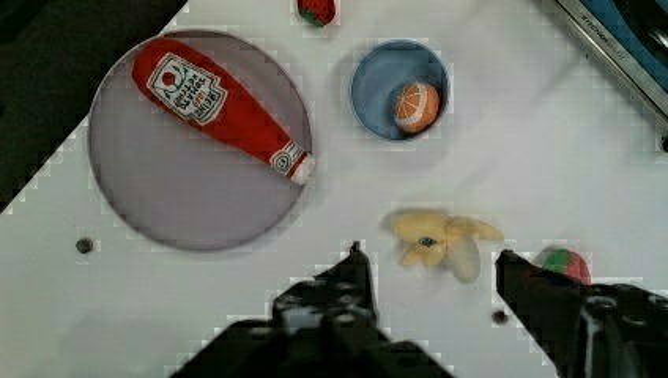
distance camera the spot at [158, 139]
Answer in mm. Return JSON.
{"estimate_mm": 581}
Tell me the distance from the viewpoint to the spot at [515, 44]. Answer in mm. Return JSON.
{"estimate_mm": 588}
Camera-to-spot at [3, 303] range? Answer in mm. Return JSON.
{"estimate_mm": 590}
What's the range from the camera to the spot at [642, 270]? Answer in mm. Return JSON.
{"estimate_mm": 583}
